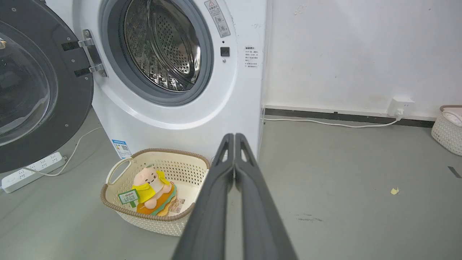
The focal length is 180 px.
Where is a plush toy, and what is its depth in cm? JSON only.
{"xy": [156, 190], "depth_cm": 55.2}
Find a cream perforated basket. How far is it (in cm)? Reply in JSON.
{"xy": [185, 166], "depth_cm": 65.2}
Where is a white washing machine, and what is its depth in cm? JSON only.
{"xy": [122, 45], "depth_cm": 55.7}
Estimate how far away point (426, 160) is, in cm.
72.5
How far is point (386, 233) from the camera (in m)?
0.509
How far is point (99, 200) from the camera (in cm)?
65.5
